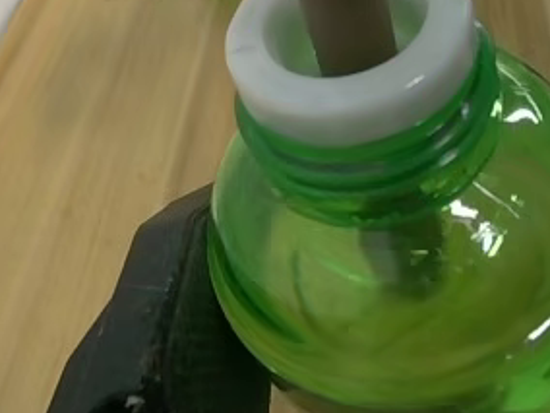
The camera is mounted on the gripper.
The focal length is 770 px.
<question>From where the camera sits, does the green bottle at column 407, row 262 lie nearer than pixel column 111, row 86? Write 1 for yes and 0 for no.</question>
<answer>1</answer>
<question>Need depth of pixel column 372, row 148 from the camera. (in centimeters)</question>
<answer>I'd say 6.8 cm.</answer>
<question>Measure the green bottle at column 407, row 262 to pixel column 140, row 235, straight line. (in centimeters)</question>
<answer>About 3.1 cm, straight-line.</answer>
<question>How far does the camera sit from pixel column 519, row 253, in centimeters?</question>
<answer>Roughly 7.4 cm from the viewpoint.</answer>
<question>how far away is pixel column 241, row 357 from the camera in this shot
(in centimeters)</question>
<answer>About 8.8 cm from the camera.</answer>
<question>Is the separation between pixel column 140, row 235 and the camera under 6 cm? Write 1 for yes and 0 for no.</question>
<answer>0</answer>
